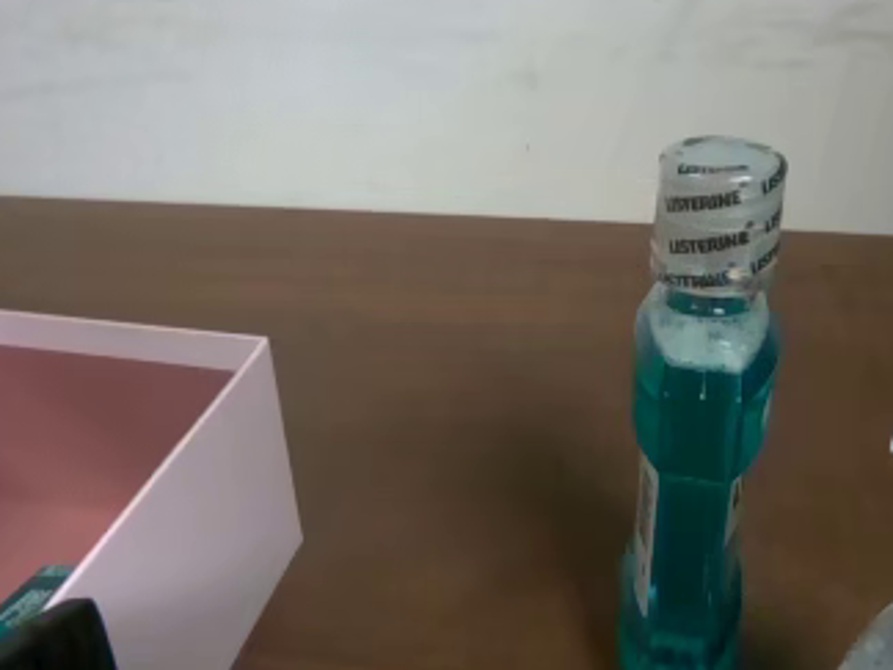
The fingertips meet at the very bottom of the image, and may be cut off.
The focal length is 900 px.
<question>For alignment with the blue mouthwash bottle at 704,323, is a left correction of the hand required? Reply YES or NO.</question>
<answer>NO</answer>
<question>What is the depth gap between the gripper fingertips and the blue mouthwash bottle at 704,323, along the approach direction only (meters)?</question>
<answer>0.125 m ahead.</answer>
